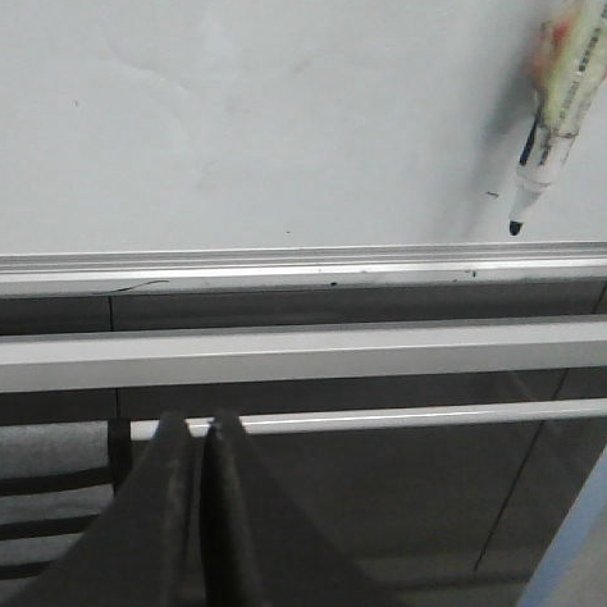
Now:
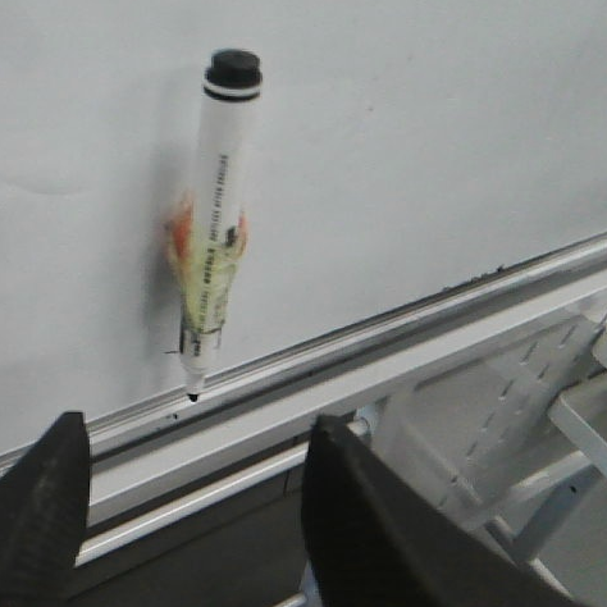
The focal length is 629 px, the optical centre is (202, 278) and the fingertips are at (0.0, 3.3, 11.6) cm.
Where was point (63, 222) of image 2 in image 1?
out of view
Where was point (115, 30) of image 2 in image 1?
out of view
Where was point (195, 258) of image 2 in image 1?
[576, 41]
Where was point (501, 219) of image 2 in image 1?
out of view
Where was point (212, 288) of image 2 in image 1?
[583, 79]
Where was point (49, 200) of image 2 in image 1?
out of view
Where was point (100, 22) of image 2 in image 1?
out of view
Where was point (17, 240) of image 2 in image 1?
out of view
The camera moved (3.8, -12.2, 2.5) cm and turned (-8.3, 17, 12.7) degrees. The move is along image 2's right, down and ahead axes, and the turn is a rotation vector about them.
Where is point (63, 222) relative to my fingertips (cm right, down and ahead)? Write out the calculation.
Match in image 1: out of view, so can't triangulate
Estimated depth ≈ 18.9 cm
Right of the camera = (x − centre x) × depth ÷ focal length = (63 − 202) × 18.9 ÷ 629 = -4.2 cm
Down from the camera = (y − centre y) × depth ÷ focal length = (222 − 278) × 18.9 ÷ 629 = -1.7 cm
Offset = (right, down, depth) − fingertips = (-4.2, -1.7, 18.9) − (0.0, 3.3, 11.6) = (-4.2, -5.0, 7.3) cm
Would closing now pinch that exact spot? no
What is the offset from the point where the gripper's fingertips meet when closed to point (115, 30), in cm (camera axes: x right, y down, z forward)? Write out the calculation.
Match in image 1: out of view, so can't triangulate
Estimated depth ≈ 16.1 cm
Right of the camera = (x − centre x) × depth ÷ focal length = (115 − 202) × 16.1 ÷ 629 = -2.2 cm
Down from the camera = (y − centre y) × depth ÷ focal length = (30 − 278) × 16.1 ÷ 629 = -6.3 cm
Offset = (right, down, depth) − fingertips = (-2.2, -6.3, 16.1) − (0.0, 3.3, 11.6) = (-2.2, -9.6, 4.5) cm
Would closing now pinch that exact spot? no
